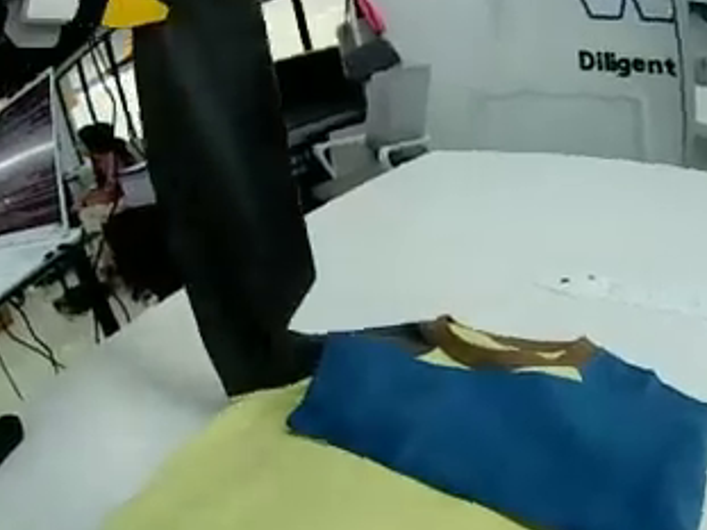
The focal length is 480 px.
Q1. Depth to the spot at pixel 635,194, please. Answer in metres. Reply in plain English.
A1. From the lens, the spot at pixel 635,194 is about 0.691 meters away.

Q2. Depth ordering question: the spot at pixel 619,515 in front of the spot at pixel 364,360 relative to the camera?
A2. yes

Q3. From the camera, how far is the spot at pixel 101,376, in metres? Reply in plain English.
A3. The spot at pixel 101,376 has a depth from the camera of 0.478 meters.

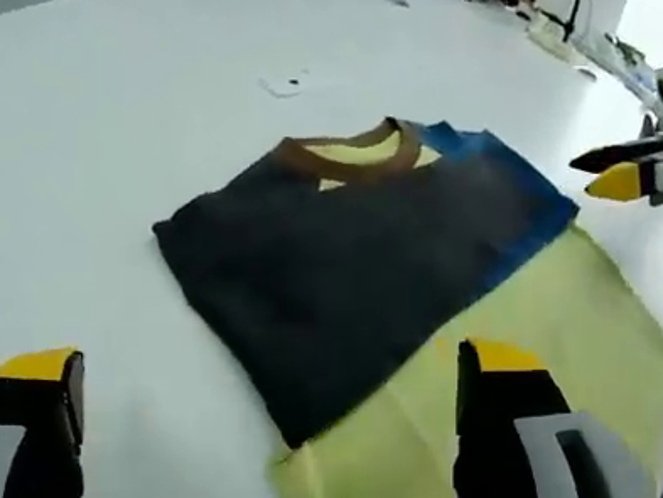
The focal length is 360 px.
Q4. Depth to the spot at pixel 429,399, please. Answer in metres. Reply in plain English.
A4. From the lens, the spot at pixel 429,399 is about 0.180 meters away.

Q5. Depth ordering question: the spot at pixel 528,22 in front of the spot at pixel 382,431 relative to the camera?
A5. no

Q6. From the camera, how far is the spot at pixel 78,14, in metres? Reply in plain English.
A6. The spot at pixel 78,14 has a depth from the camera of 0.404 meters.

